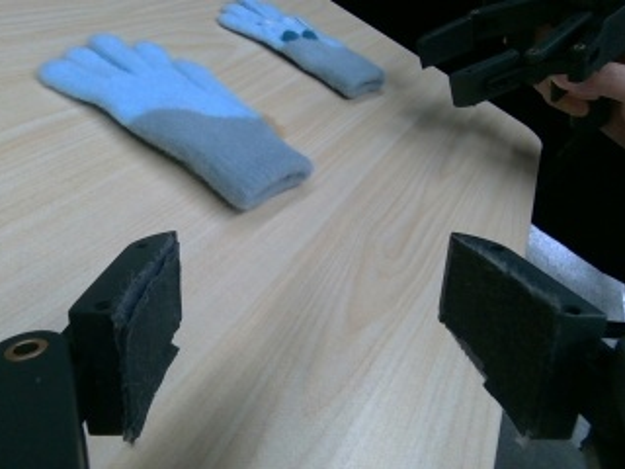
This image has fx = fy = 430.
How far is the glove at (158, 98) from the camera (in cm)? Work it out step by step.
Real size ≈ 13.4 cm
Opposite edges: (79, 47), (294, 186)
Size in the image = √((294 − 79)² + (186 − 47)²) = 256 px
Depth = focal length × real size / size in the image = 430 × 13.4 / 256 = 22.5 cm
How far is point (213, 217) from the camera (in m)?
0.183
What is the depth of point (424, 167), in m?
0.284
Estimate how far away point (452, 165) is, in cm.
30.2
